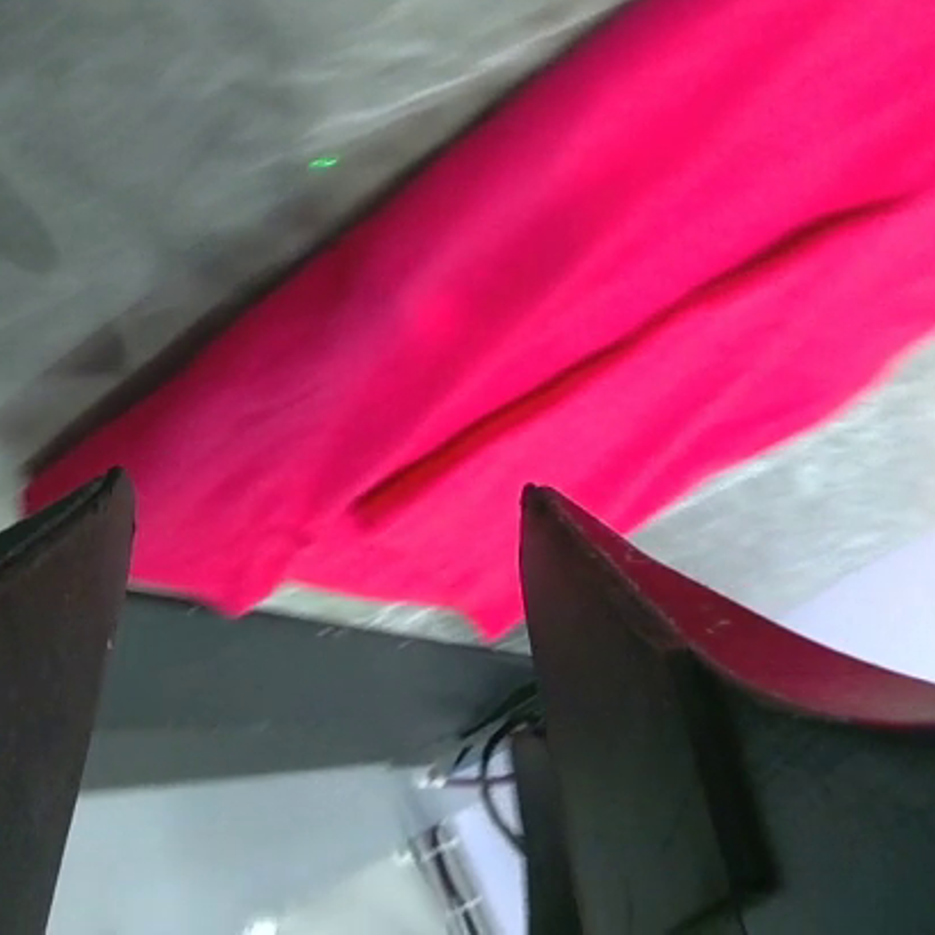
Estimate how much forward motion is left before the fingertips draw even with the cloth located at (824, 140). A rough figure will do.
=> ~0.09 meters
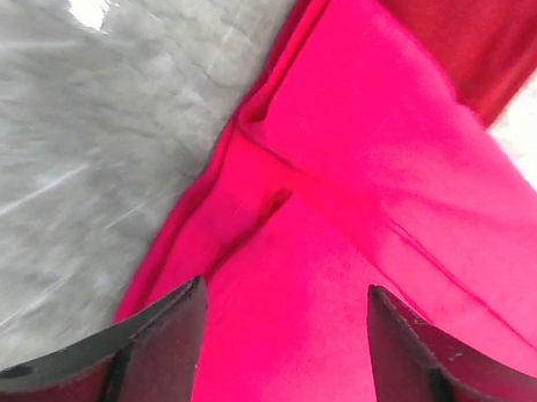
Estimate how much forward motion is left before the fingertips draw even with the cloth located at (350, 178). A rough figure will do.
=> ~0.07 meters
